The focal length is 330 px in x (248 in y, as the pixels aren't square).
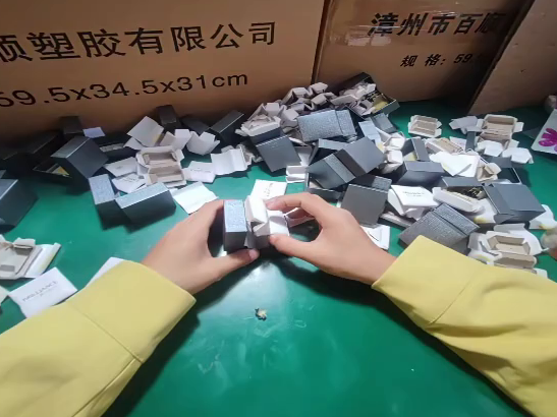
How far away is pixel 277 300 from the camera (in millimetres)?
333

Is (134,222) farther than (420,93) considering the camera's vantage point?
No

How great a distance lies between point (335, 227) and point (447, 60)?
43.4cm

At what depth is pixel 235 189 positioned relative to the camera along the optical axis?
0.413 metres

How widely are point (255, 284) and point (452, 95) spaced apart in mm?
507

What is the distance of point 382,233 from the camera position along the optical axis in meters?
0.374

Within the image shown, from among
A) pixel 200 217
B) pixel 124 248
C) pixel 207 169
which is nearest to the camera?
pixel 200 217

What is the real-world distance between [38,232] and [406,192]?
40.3 centimetres

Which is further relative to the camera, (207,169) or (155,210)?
(207,169)

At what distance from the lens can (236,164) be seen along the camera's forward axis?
0.417 meters

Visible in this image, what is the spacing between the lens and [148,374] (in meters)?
0.296

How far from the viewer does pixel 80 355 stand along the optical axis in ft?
0.806

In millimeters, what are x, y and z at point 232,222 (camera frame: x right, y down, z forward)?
(-41, 15, 303)

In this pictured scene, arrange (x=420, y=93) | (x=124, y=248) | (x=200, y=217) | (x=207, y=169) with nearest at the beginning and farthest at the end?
(x=200, y=217) → (x=124, y=248) → (x=207, y=169) → (x=420, y=93)

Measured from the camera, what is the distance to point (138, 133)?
421 mm

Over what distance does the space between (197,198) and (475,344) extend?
32.0 cm

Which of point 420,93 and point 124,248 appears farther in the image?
point 420,93

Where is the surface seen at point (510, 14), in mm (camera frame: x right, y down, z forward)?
(335, -366, 394)

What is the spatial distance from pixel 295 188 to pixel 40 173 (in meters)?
0.311

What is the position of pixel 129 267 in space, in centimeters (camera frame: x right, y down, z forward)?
(-12.8, 6.5, 30.7)

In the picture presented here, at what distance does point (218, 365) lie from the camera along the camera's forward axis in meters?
0.299

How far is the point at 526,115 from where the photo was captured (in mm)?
582

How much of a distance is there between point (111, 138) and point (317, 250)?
343 mm
